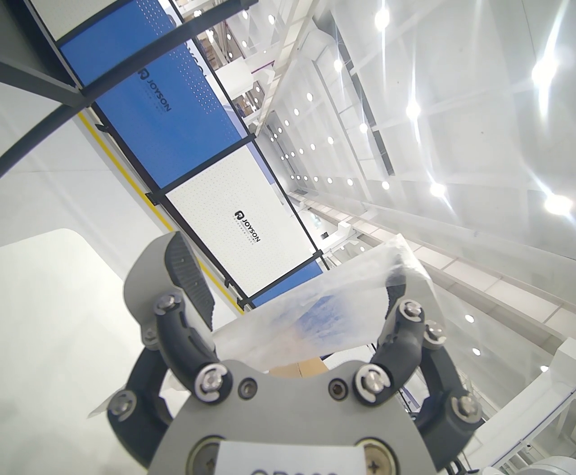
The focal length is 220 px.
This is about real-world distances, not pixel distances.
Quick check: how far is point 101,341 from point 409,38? 8.86 meters.
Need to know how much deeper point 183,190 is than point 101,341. 1.79 meters.
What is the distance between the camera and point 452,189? 7.57 meters.
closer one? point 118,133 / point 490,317 Point 118,133.
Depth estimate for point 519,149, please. 5.20 meters.
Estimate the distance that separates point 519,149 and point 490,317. 5.70 meters.
